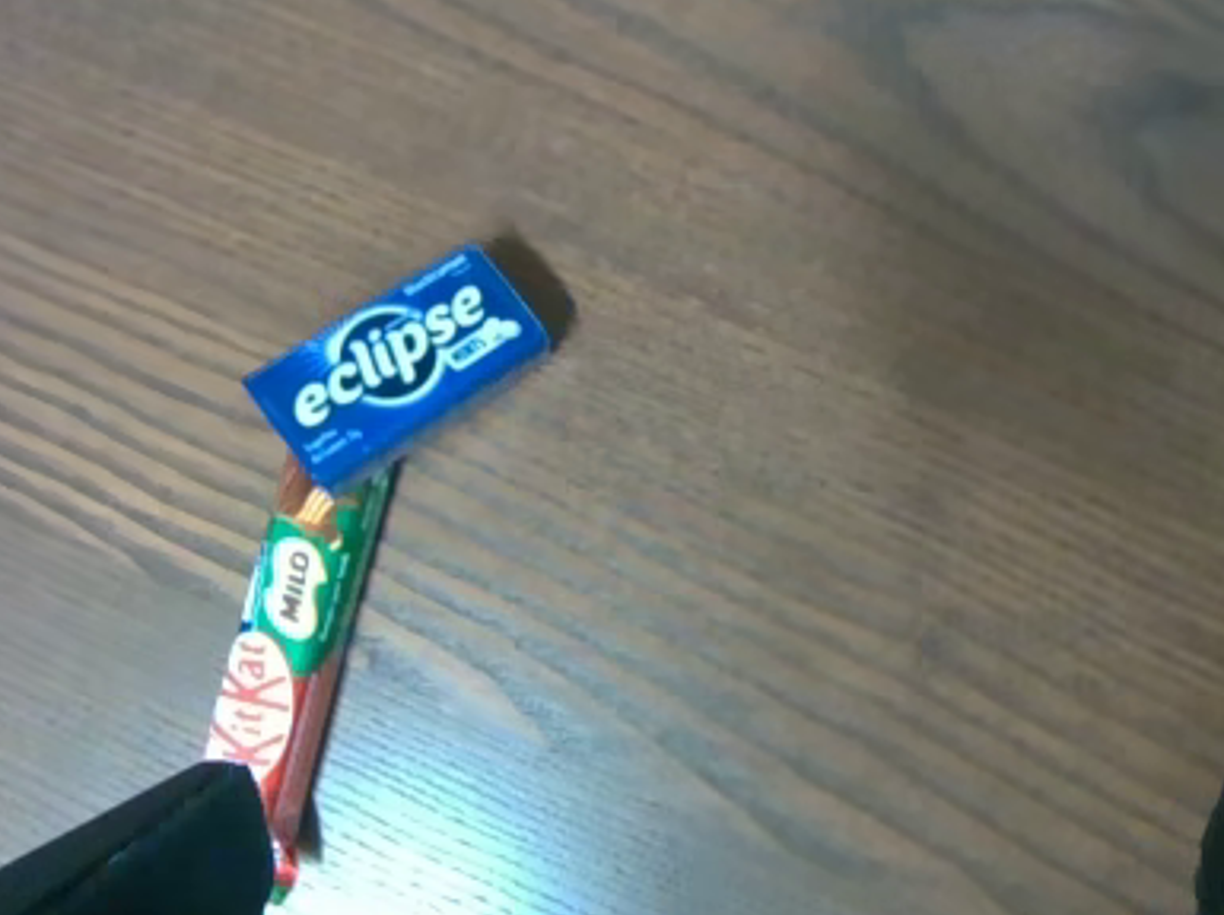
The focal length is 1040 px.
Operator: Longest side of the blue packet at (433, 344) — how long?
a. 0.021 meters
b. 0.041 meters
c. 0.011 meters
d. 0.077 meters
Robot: d
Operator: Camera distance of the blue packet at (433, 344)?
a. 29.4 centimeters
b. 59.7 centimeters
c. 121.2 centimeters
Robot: a
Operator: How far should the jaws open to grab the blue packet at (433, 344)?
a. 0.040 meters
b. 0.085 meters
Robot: a
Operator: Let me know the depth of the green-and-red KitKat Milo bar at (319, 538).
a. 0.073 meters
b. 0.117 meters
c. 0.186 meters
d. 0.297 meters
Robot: d
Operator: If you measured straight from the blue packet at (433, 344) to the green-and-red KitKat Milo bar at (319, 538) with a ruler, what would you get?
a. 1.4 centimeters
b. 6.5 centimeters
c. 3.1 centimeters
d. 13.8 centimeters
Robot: b
